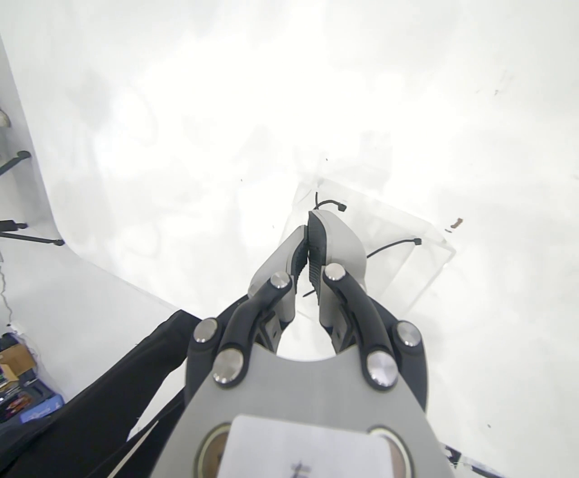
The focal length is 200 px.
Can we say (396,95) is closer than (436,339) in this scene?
Yes

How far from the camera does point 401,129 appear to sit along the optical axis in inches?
5.05

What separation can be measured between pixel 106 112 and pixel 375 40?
25.3 centimetres

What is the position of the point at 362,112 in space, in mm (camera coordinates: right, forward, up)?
(36, 132, 73)

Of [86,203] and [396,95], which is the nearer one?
[396,95]

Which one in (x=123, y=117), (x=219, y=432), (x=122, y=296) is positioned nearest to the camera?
(x=219, y=432)

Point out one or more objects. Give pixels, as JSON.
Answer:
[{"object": "clear shallow tray", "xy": [401, 224]}, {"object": "dark sleeve-like strip", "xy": [91, 394]}, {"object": "thin black zip tie", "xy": [342, 207]}]

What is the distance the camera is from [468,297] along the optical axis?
0.147 metres

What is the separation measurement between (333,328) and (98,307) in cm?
248.8

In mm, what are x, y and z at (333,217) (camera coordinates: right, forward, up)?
(14, 109, 3)

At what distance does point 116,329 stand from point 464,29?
8.429 feet

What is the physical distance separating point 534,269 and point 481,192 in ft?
0.201

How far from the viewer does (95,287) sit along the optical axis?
5.340 ft

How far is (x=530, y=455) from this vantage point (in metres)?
0.169

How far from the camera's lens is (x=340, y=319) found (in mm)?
79

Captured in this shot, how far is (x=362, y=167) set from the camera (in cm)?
14.3

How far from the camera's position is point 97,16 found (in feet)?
0.561

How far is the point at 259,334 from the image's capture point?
7.0 cm
